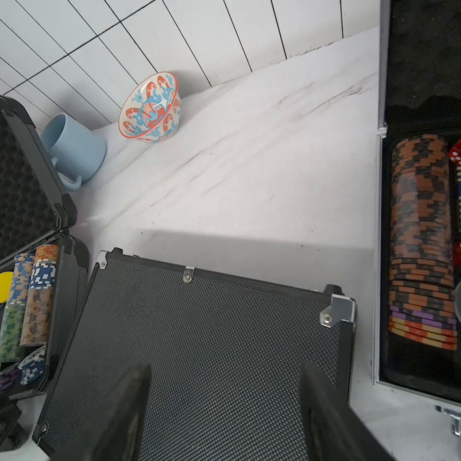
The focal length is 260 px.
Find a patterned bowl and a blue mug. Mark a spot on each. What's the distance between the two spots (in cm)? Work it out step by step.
Patterned bowl: pixel (152, 108), depth: about 45.4 cm
Blue mug: pixel (75, 148), depth: about 47.9 cm
Difference across the image: about 16.0 cm
Depth difference = 47.9 - 45.4 = 2.5 cm
Total distance = sqrt(difference across the image^2 + depth difference^2) = sqrt(16.0^2 + 2.5^2) = 16.2 cm
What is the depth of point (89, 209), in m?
0.499
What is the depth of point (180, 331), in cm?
24.8
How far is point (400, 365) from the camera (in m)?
0.191
